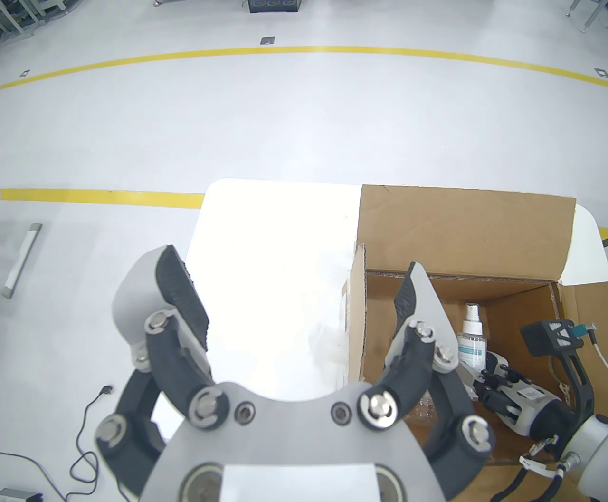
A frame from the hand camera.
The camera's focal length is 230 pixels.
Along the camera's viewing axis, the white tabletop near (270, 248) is 21 inches out.
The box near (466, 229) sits 12 inches from the camera.
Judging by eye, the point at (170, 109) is 63 inches from the camera.
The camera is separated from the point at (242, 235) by 21 inches.
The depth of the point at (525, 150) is 52 inches.
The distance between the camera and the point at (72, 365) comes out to 41 inches.
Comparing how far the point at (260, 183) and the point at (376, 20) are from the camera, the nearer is the point at (260, 183).
